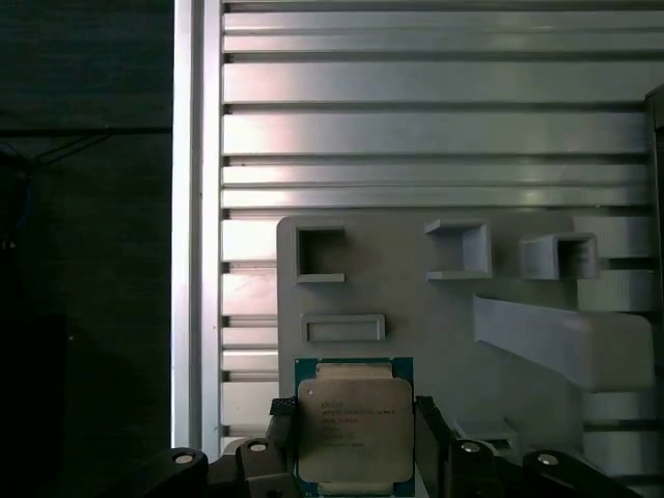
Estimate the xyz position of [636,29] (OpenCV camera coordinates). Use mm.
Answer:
(235, -171, 312)

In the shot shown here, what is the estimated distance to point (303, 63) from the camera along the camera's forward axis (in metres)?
0.312

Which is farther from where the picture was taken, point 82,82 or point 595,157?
point 82,82

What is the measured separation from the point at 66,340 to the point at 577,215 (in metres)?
1.259

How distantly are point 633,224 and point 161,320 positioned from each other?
110.1cm

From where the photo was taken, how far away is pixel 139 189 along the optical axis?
3.798 feet

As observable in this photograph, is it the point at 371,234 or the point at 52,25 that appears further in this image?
the point at 52,25

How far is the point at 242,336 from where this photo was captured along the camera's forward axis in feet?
0.994

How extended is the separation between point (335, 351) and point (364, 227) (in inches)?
3.58

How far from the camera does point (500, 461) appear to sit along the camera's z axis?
0.366 feet

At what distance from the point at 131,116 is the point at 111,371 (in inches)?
28.38

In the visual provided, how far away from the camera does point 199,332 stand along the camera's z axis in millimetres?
306

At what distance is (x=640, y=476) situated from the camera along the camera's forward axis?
297mm

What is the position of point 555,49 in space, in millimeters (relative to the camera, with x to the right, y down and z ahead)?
(173, -156, 312)

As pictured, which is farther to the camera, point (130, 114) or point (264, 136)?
point (130, 114)

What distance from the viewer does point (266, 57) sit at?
1.033 ft

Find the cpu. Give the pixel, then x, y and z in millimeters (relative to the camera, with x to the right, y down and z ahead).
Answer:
(355, 427), at (9, 64, 150)

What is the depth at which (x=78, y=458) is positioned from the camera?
1.111 meters

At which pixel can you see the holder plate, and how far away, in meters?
[415,312], 0.296 meters
